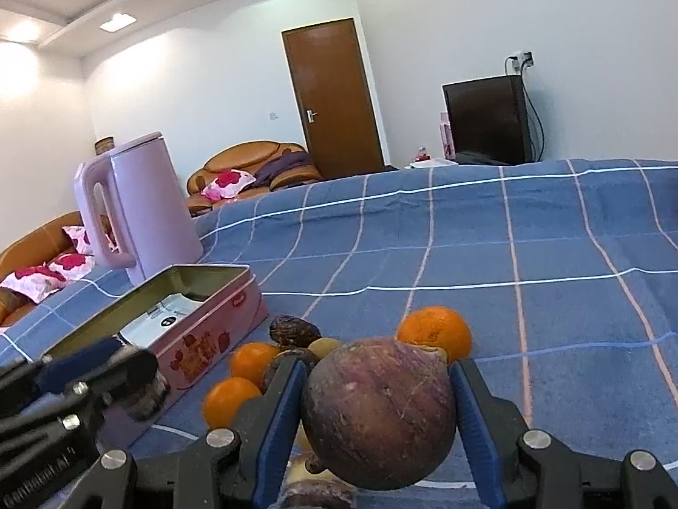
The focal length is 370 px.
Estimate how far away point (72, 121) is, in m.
2.99
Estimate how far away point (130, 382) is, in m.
0.14
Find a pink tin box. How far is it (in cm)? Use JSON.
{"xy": [190, 316], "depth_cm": 26.0}
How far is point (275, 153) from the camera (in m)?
3.79
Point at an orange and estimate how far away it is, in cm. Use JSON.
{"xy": [433, 327], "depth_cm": 21.3}
